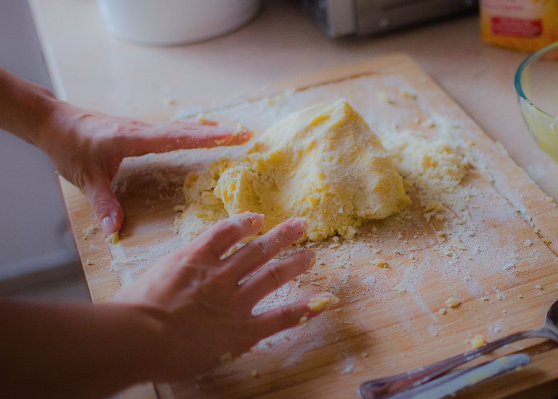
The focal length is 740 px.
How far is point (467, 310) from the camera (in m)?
0.538
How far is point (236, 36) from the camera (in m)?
0.911
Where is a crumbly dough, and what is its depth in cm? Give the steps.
Pixel: (304, 177)
Opposite edges: (187, 193), (391, 163)
Size in pixels = sqrt((391 - 187)^2 + (193 - 163)^2) = 206 px
Physical size ≈ 17.0 cm
Depth = focal length * physical size / size in pixels = 740 * 17.0 / 206 = 61.1 cm
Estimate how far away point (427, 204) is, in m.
0.617
